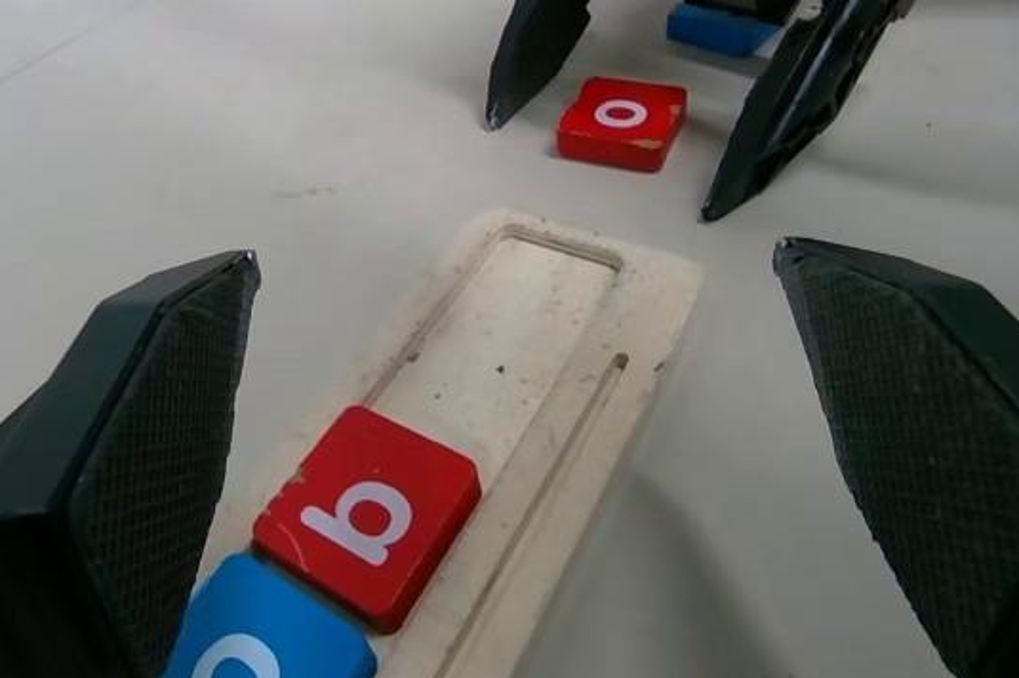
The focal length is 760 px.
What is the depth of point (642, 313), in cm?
16.2
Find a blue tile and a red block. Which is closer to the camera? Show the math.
Blue tile: pixel (713, 29), depth ≈ 24.1 cm
Red block: pixel (370, 513), depth ≈ 13.0 cm
Depths: 13.0 < 24.1
Closer: red block
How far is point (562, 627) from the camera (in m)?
0.121
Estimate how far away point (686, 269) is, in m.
0.171
